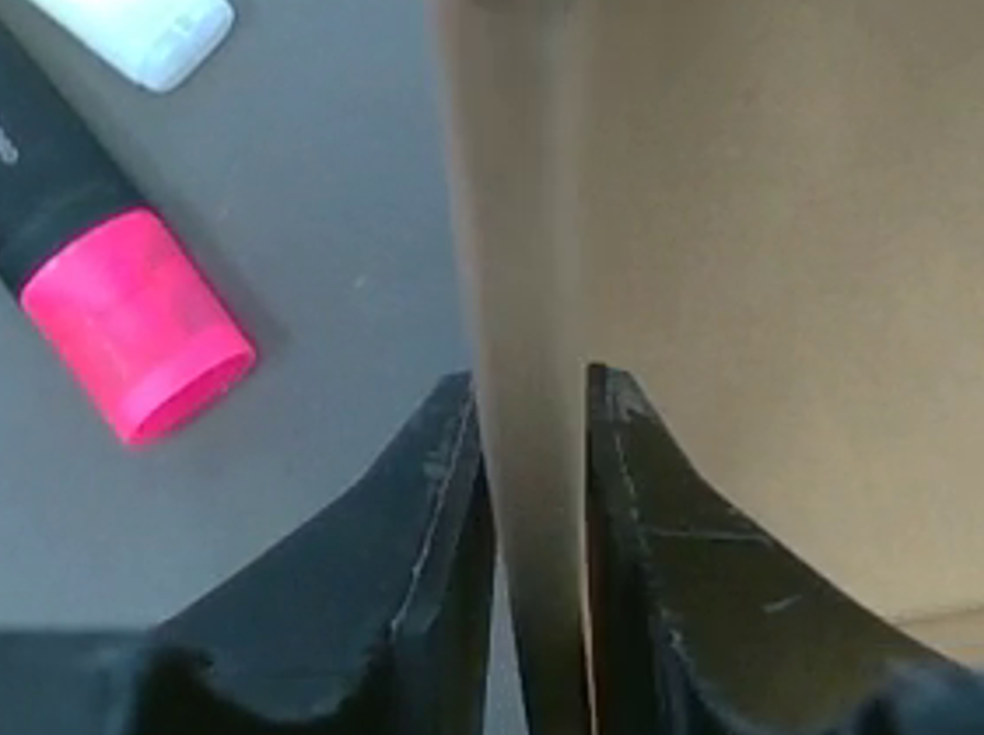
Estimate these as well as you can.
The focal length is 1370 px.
For it to be horizontally centred in the picture, the brown corrugated cardboard box at x=964, y=71 would have to travel to the left.
In image terms, the vertical direction the pink cap at x=152, y=348 must move to reach the brown corrugated cardboard box at x=964, y=71 is up.
The side of the image the pink cap at x=152, y=348 must move toward to reach the brown corrugated cardboard box at x=964, y=71 is the right.
